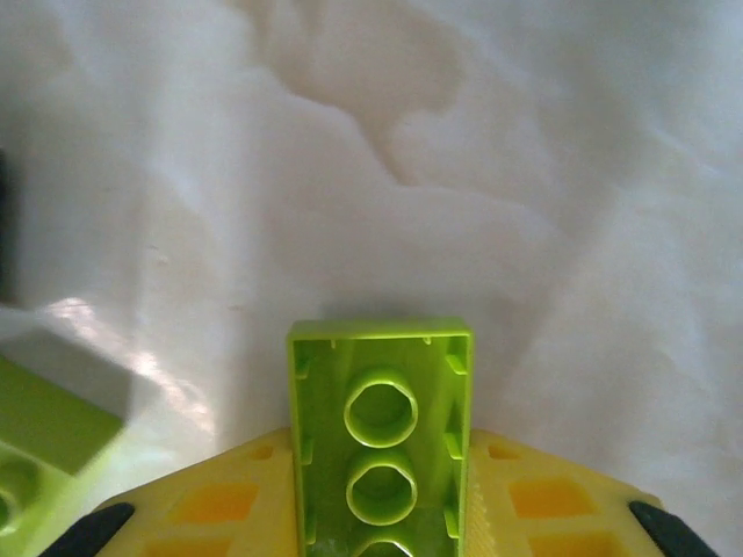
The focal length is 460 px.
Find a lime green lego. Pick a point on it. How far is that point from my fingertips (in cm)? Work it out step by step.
Where the fingertips would meet: at (374, 455), depth ≈ 9.3 cm
Lime green lego: at (380, 388), depth ≈ 8.4 cm
Forward = object depth - fingertip depth = 8.4 - 9.3 = -0.9 cm
Right of the fingertips ≈ 0.1 cm
Down from the fingertips ≈ -1.6 cm
Total distance = √(forward² + right² + down²) = √((-0.9)² + 0.1² + (-1.6)²) = 1.8 cm
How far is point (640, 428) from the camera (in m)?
0.100
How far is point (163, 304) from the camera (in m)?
0.089
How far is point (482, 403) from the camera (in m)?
0.097
